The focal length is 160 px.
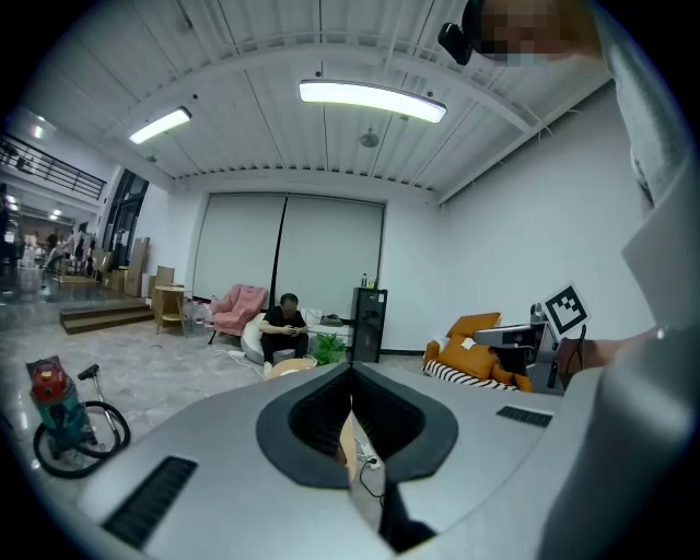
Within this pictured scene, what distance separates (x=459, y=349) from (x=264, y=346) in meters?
2.030

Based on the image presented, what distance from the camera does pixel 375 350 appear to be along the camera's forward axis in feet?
6.799

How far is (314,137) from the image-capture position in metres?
1.731

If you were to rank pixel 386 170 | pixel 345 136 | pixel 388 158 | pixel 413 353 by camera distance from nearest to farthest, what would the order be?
pixel 345 136 < pixel 388 158 < pixel 386 170 < pixel 413 353

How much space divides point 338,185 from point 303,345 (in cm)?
247.4

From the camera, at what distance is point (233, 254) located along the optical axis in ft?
8.573

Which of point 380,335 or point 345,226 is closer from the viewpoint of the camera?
point 380,335

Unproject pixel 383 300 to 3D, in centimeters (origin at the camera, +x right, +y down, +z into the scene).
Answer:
(43.8, 21.9, 209.1)

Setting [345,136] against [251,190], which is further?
[251,190]

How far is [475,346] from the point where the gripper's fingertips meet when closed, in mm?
1769

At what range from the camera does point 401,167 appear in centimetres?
219.3

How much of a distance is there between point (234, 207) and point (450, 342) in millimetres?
4006

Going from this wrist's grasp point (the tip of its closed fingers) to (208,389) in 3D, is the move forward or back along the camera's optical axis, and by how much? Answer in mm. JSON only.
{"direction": "forward", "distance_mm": 937}

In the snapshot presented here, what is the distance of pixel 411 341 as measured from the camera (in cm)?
259.9

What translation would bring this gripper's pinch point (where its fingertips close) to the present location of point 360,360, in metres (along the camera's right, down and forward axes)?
(0.139, 0.955, 1.937)

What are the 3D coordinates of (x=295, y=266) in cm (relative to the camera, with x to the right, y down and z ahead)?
(-89.2, -28.3, 269.5)

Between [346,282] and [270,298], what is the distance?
1293 millimetres

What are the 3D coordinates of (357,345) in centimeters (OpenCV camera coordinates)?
(10.2, 79.3, 204.6)

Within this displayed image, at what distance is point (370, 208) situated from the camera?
281.8cm

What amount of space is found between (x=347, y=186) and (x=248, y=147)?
1.674 metres

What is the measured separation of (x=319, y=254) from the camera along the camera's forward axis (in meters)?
2.725

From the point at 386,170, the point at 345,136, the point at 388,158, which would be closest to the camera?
the point at 345,136

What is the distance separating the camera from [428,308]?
2.619 m

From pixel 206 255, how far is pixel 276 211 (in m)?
1.606

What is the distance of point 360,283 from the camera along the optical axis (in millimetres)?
2752

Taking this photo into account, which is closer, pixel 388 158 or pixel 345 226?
pixel 388 158

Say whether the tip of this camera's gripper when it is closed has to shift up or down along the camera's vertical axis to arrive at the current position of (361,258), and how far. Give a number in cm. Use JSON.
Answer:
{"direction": "up", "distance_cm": 46.8}
